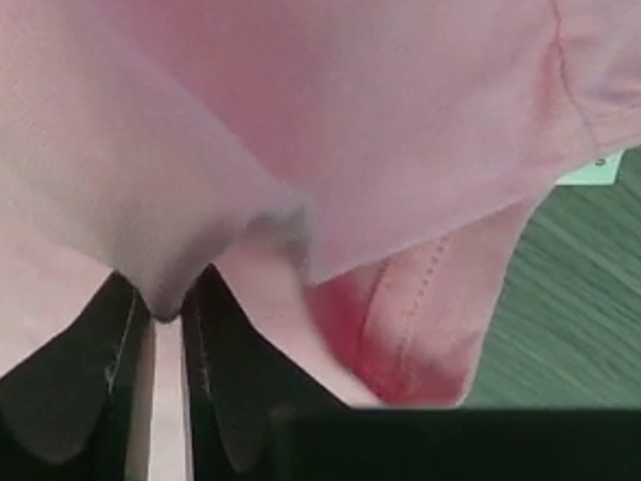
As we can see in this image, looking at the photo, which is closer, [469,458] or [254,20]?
[469,458]

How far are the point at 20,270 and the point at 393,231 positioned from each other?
9.0cm

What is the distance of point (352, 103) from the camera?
0.182m

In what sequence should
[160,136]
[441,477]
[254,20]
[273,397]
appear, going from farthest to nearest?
1. [254,20]
2. [160,136]
3. [273,397]
4. [441,477]

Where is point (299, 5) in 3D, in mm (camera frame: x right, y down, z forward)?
(-4, -48, 173)

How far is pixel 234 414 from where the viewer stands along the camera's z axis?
8.1 cm

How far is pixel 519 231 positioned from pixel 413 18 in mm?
57

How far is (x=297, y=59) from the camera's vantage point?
0.582ft

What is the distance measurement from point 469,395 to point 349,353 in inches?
1.46

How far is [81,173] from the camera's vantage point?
0.139 metres

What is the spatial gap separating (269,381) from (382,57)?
10.3cm

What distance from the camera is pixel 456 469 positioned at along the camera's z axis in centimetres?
3.5

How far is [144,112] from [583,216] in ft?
0.362

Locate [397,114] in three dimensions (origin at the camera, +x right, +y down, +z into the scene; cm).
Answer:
(1.6, -2.7, 18.3)

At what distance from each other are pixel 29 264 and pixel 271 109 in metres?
0.072

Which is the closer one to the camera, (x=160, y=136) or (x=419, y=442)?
(x=419, y=442)

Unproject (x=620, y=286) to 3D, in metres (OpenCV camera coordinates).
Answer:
(0.069, 0.010, 0.216)

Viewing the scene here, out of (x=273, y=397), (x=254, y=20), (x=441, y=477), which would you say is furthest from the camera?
(x=254, y=20)

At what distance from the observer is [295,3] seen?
17.3 centimetres

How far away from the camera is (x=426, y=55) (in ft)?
0.587

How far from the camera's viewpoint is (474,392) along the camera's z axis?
23.1 cm

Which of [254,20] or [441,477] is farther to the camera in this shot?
[254,20]

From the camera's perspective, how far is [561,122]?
186 mm
